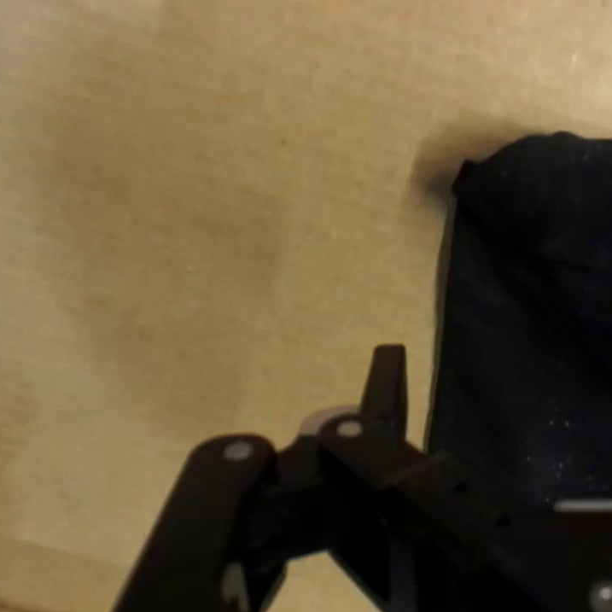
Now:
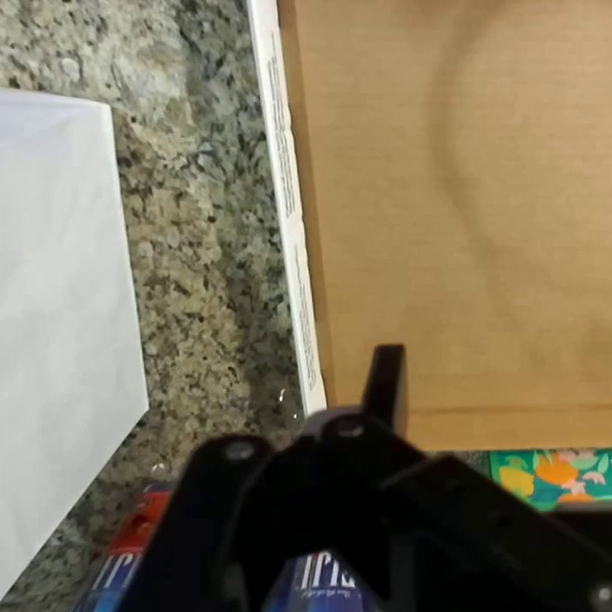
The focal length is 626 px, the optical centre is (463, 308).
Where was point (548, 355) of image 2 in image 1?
hidden
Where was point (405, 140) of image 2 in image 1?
out of view
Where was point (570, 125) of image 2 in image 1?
[320, 118]
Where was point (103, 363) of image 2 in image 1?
out of view
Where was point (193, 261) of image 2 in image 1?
out of view
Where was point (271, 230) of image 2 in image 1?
out of view
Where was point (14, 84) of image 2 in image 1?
out of view
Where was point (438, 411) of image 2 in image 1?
out of view
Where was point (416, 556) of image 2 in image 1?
on the gripper
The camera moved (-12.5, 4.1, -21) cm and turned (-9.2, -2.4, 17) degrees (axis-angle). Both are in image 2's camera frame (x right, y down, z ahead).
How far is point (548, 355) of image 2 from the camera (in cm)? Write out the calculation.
Same point in image 1: hidden, so can't triangulate
Estimated depth ≈ 47.6 cm
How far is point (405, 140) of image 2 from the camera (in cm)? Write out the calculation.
Same point in image 1: out of view, so can't triangulate
Estimated depth ≈ 39.7 cm
